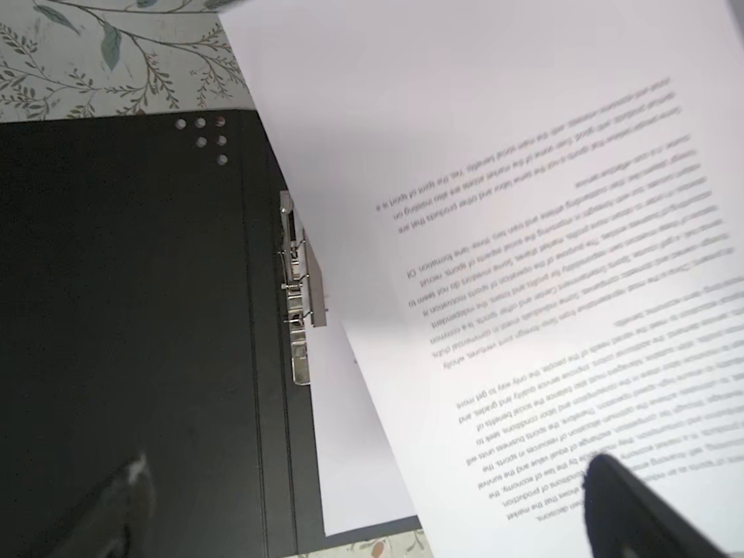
The straight-line distance between the gripper tips and the metal clip seen at (299, 300) is 24.1 cm.
The vertical component of the files seen at (554, 179)'s offset from the gripper axis, in the wrist image, is 1.7 cm up.
The fingertips would draw even with the files seen at (554, 179) after a forward move of 12.7 cm.
Compared with the jaws, the files seen at (554, 179) are off to the right.
